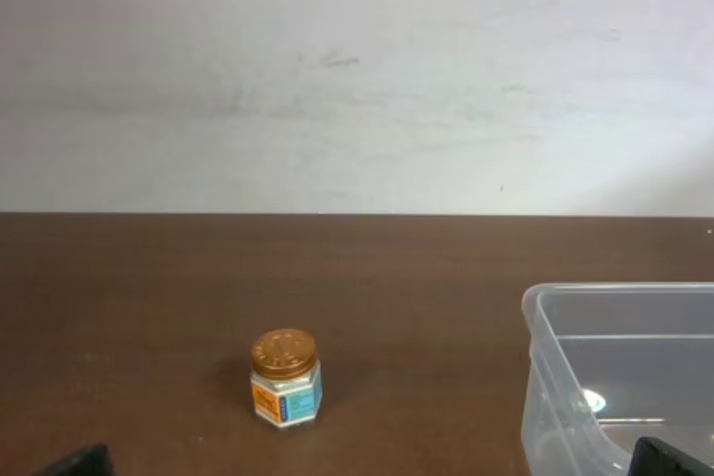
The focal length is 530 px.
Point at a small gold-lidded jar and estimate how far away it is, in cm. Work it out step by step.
Pixel: (284, 353)
Opposite edges: (286, 329), (286, 426)
Apparent size = 426 - 329 = 97 px
Physical size ~ 6.1 cm
Distance = focal length * physical size / apparent size = 530 * 6.1 / 97 = 33.3 cm
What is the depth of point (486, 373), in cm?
38.6
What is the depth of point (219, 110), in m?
0.578
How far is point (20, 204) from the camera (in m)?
0.629
